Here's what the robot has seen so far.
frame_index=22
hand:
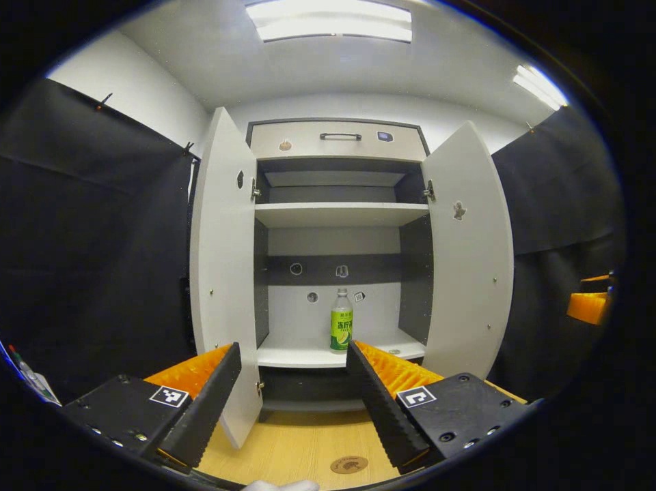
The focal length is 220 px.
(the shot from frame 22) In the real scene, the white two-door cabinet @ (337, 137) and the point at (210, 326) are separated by 0.55 m, point to point.
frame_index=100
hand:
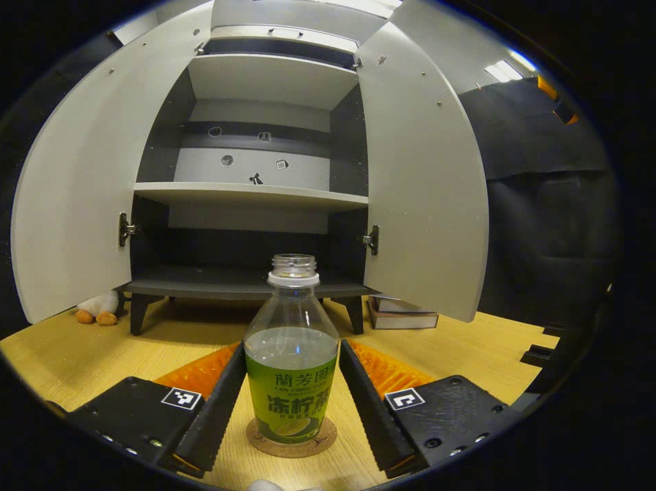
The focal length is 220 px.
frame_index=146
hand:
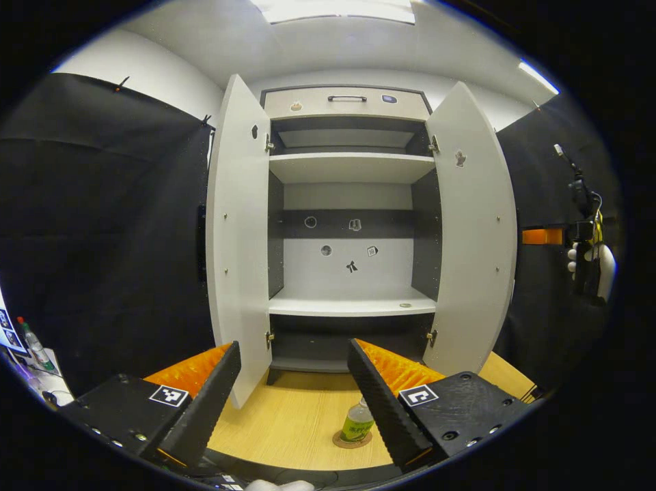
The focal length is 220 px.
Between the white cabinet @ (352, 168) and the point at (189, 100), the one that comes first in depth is the white cabinet @ (352, 168).
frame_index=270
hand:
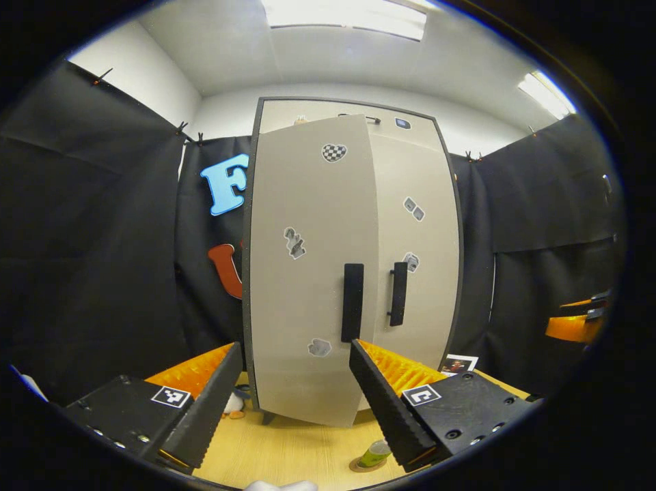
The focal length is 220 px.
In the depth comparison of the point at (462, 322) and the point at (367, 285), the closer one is the point at (367, 285).
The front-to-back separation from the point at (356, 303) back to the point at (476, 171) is 0.74 m.
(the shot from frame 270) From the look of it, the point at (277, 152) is 0.40 m from the camera.
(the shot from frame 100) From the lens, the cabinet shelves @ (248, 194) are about 0.35 m away.
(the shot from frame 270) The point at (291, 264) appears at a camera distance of 0.38 m.
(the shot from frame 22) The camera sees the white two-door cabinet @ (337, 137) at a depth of 0.52 m.
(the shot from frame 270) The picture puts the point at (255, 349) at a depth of 0.39 m.
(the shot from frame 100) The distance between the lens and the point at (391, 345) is 0.38 m.
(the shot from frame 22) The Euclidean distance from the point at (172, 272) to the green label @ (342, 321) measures 0.85 m.
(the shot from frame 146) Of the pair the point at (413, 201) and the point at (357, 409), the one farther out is the point at (413, 201).
